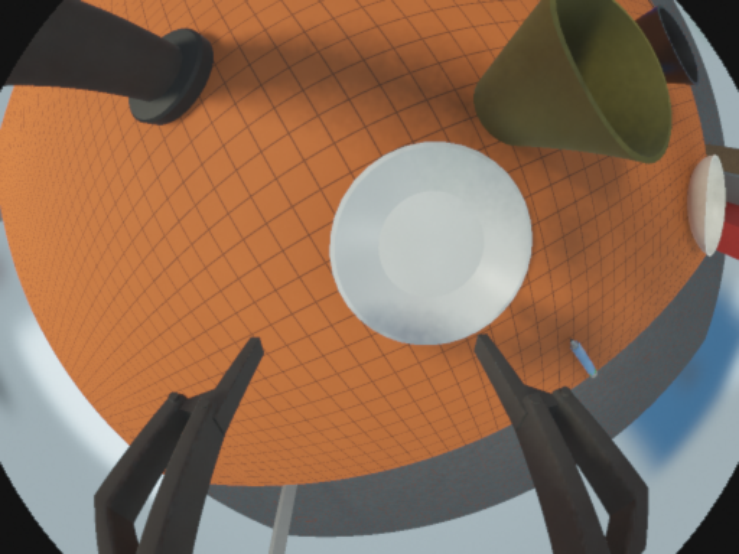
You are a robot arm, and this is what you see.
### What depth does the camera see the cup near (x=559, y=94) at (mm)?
Its depth is about 61mm.

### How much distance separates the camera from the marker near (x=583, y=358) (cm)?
About 21.8cm.

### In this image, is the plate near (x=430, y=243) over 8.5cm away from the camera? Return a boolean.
true

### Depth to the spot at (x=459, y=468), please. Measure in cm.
Roughly 177.8cm.

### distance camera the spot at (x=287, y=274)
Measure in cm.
Approximately 19.2cm.

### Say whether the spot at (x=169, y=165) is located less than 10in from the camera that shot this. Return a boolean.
true

